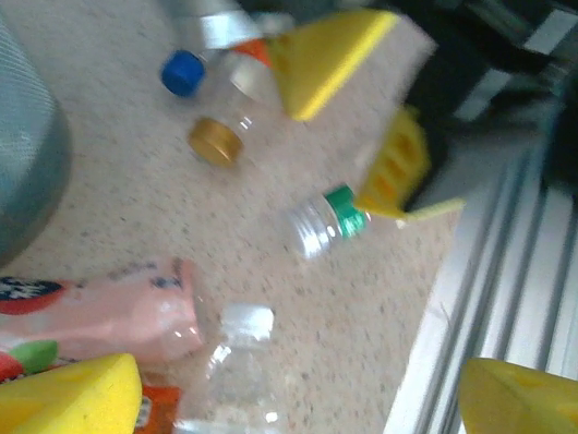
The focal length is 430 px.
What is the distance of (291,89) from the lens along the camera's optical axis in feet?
0.605

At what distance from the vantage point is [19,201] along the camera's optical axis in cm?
27.9

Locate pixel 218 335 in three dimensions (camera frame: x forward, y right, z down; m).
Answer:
(0.295, -0.049, 0.083)

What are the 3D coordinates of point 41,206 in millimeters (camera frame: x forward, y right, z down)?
(305, -178, -7)

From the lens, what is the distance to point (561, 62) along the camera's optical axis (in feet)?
0.367

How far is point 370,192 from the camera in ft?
0.531

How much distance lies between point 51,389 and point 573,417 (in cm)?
8.7

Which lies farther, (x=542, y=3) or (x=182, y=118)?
(x=182, y=118)

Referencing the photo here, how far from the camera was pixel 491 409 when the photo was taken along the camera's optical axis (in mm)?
79

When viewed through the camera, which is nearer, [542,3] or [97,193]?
[542,3]

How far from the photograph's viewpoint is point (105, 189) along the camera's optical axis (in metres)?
0.332

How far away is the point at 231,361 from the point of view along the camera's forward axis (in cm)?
28.8

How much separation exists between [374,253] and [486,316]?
3.71 inches

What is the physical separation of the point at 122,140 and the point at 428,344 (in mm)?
286

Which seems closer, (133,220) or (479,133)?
(479,133)

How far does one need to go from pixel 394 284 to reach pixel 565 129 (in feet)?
0.702

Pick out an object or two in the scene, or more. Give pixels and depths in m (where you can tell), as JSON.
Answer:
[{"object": "white-capped bottle", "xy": [229, 422], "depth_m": 0.225}, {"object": "green band", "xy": [325, 224]}, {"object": "gold-capped bottle", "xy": [214, 141], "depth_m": 0.305}, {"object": "pink bottle", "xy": [86, 316], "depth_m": 0.238}]

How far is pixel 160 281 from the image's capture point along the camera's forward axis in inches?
9.65
